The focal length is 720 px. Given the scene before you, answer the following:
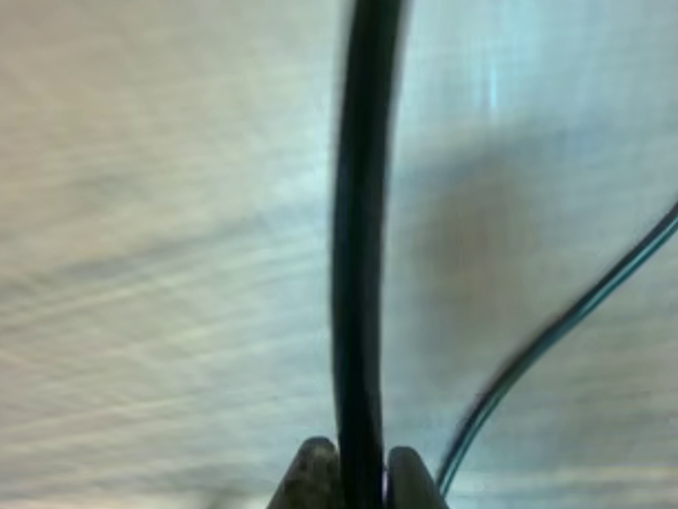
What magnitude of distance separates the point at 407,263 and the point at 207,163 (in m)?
0.076

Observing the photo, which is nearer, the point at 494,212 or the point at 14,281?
the point at 494,212

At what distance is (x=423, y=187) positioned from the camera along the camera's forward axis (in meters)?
0.235

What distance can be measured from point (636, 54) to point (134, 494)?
0.757 ft

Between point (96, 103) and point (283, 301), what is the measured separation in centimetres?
9.4

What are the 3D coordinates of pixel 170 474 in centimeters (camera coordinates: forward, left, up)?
(26.7, 6.0, -7.9)

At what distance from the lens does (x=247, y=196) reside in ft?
0.807

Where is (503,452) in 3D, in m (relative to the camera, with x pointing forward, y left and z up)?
(0.244, -0.056, -0.066)

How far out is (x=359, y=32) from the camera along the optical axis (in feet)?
0.757

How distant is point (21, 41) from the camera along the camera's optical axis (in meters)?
0.252

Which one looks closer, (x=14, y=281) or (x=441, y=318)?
(x=441, y=318)

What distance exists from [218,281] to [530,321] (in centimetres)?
10.6

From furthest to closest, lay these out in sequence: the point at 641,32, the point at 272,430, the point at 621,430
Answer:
the point at 272,430 → the point at 621,430 → the point at 641,32

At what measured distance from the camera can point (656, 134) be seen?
0.219m

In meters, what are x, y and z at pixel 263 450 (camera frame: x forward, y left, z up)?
(0.259, 0.026, -0.068)

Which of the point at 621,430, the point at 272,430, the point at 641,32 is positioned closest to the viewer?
the point at 641,32

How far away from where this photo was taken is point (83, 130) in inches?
9.96

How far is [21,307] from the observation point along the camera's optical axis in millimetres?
268

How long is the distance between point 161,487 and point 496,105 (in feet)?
0.590

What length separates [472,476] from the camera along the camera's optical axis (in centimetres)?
24.7

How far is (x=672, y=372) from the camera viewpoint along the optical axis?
0.752 ft

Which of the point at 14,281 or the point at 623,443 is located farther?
the point at 14,281

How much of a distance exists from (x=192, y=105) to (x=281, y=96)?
31 mm
